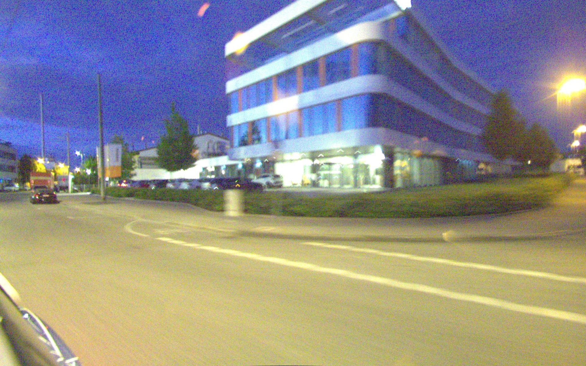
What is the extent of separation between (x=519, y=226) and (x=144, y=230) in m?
12.2

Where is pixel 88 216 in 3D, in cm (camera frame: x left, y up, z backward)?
(1268, -210, -1932)

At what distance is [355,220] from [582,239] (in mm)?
5591

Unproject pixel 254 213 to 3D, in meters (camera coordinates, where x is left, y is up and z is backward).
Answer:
(1.44, -1.30, -12.94)

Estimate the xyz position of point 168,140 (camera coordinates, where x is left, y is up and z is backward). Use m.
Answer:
(11.82, 3.92, -29.87)

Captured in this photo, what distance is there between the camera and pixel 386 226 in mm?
9277

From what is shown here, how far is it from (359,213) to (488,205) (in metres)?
4.53

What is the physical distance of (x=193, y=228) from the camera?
11.1 meters

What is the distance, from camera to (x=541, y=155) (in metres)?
41.9

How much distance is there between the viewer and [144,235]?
10153 millimetres

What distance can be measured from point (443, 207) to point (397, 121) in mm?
15195

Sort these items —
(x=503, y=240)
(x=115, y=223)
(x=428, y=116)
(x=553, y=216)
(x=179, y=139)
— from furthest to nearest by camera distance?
(x=179, y=139)
(x=428, y=116)
(x=115, y=223)
(x=553, y=216)
(x=503, y=240)

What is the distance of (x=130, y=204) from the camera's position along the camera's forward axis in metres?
26.1

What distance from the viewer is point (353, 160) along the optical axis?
29.1 meters

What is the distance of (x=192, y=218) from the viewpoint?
1431 cm

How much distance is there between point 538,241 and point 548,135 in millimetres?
59604

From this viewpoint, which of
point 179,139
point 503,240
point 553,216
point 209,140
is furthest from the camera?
point 209,140

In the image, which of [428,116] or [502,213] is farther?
[428,116]

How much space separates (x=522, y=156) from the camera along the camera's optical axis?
3465 centimetres

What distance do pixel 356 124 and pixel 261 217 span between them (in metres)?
12.3

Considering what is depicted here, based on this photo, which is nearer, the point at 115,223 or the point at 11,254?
the point at 11,254

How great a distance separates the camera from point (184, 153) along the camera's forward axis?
30.2 metres
